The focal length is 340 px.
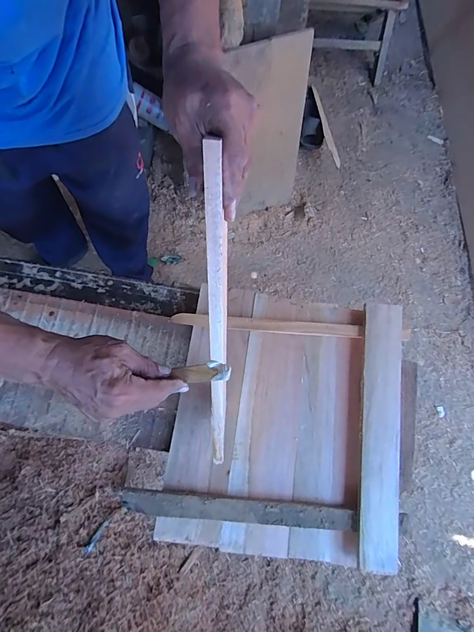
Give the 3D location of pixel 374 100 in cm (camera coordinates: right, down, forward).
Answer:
(64.3, -100.7, 158.1)

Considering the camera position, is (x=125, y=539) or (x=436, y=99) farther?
(x=436, y=99)

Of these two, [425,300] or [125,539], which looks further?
[425,300]

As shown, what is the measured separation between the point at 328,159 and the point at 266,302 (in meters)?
1.054

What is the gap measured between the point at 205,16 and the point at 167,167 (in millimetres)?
1099

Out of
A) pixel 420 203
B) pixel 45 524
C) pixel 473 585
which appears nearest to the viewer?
pixel 45 524

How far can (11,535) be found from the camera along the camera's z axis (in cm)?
82.9

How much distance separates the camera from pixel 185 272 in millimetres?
1234

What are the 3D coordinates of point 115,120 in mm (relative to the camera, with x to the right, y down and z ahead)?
(-199, -318, 551)

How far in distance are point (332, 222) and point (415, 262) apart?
0.348 m

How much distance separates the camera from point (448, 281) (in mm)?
1265

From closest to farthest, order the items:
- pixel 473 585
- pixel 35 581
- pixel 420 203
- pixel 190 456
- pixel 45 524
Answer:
pixel 190 456 → pixel 35 581 → pixel 45 524 → pixel 473 585 → pixel 420 203

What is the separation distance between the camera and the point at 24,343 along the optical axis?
30.5cm

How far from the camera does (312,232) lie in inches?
51.99

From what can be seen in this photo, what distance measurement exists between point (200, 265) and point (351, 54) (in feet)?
4.474

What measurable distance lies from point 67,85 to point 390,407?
0.693 m

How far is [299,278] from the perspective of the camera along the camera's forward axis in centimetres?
126.2

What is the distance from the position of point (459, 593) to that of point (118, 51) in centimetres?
155.5

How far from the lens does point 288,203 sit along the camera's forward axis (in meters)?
1.327

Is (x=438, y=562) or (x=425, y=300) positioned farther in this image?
(x=425, y=300)

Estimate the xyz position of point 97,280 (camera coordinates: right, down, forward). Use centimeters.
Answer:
(-28.5, -7.3, 69.1)

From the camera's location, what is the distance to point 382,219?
1355 mm

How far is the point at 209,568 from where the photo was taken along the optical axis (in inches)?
38.10
